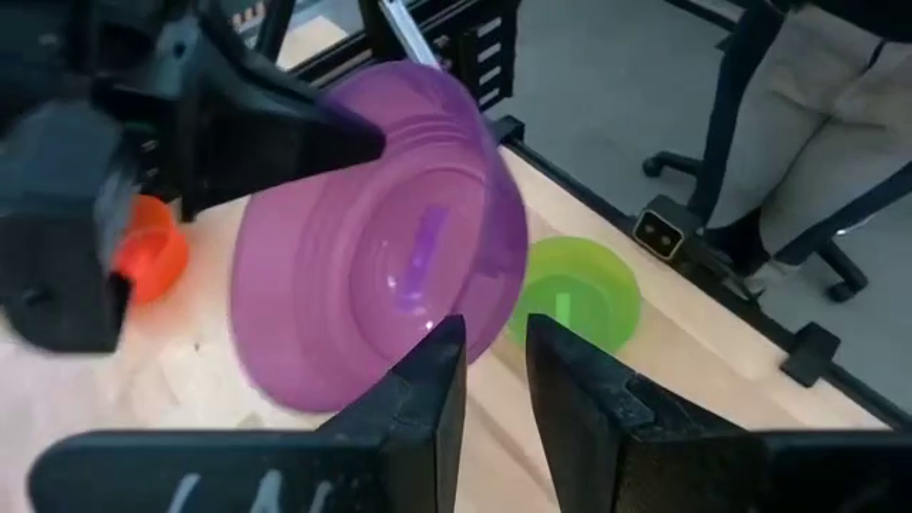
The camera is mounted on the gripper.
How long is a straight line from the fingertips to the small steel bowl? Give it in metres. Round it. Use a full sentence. I don't see any small steel bowl in this image.
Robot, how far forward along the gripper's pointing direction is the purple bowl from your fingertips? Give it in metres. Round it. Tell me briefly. Still 0.09 m.
